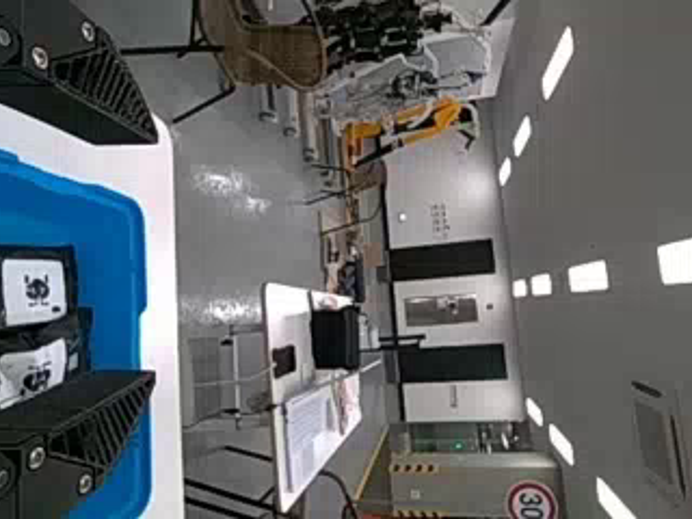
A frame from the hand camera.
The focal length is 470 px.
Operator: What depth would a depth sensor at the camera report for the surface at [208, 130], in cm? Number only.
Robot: 264
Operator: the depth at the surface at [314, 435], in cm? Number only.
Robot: 149
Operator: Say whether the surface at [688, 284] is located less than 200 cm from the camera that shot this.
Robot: no
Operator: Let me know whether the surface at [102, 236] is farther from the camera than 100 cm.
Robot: no
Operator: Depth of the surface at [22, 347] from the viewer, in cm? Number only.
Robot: 37
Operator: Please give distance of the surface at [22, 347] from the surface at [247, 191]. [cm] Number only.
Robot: 279
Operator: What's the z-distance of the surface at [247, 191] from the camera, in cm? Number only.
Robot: 308
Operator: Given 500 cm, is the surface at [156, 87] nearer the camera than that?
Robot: yes
